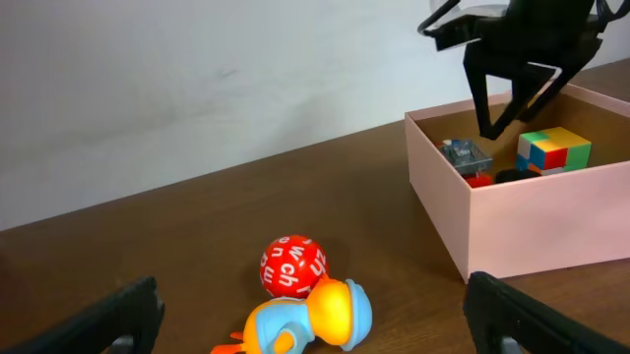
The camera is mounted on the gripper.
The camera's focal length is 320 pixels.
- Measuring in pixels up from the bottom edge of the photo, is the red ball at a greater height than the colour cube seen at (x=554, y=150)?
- No.
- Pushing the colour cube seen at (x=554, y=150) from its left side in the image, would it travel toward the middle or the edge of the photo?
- The edge.
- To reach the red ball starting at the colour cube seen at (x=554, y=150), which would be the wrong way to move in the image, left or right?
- Right.
